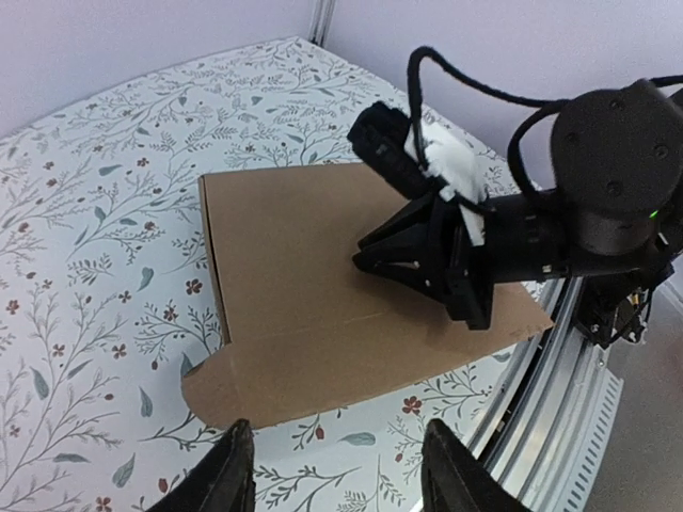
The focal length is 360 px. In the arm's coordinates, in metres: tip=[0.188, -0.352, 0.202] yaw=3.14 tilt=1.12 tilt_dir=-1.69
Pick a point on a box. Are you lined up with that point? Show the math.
Box: pixel (323, 335)
Spot straight below the gripper: (279, 474)
Gap right in the image ~ 0.020 m
Gap up in the image ~ 0.093 m
Image right, in the arm's axes = (cos(yaw), sin(yaw)) = (cos(3.14), sin(3.14)) = (-1.000, 0.002)
Image up, in the arm's axes = (-sin(yaw), cos(yaw)) = (-0.002, -1.000)
Move = gap right * image right + gap up * image up = 0.020 * (-1.000, 0.002) + 0.093 * (-0.002, -1.000) = (-0.020, -0.093) m
Target = tip + move = (0.188, -0.352) + (-0.020, -0.093) = (0.168, -0.445) m
Distance to move = sqrt((-0.020)**2 + (-0.093)**2) = 0.095 m
Lined up (within 0.02 m)? 0.095 >= 0.02, so no
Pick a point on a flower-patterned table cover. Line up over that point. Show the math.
Flower-patterned table cover: pixel (108, 317)
Spot straight below the gripper: (279, 474)
Gap right in the image ~ -0.168 m
Gap up in the image ~ 0.113 m
Image right, in the arm's axes = (cos(yaw), sin(yaw)) = (cos(3.14), sin(3.14)) = (-1.000, 0.002)
Image up, in the arm's axes = (-sin(yaw), cos(yaw)) = (-0.002, -1.000)
Move = gap right * image right + gap up * image up = -0.168 * (-1.000, 0.002) + 0.113 * (-0.002, -1.000) = (0.168, -0.113) m
Target = tip + move = (0.188, -0.352) + (0.168, -0.113) = (0.356, -0.465) m
Distance to move = sqrt(0.168**2 + (-0.113)**2) = 0.202 m
Already lined up (within 0.02 m)? 0.202 >= 0.02, so no
